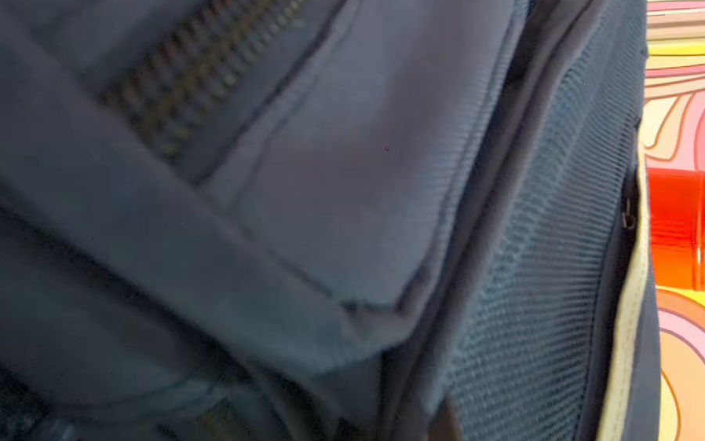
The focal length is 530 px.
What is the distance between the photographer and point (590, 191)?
0.163 meters

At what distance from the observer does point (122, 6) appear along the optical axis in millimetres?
55

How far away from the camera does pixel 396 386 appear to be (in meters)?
0.085

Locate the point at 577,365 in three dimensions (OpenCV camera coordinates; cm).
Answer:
(6.7, 3.9, 16.4)

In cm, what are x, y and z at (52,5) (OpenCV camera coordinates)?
(-3.0, -2.0, 5.2)

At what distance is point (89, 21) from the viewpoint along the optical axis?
5.3 cm

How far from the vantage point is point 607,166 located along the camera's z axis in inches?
6.80

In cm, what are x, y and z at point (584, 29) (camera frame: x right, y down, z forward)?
(6.2, -4.8, 13.3)

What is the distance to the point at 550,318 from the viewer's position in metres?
0.146

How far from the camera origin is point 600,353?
177 mm

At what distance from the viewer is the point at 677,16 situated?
2.309 feet

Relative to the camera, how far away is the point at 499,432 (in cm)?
12.5
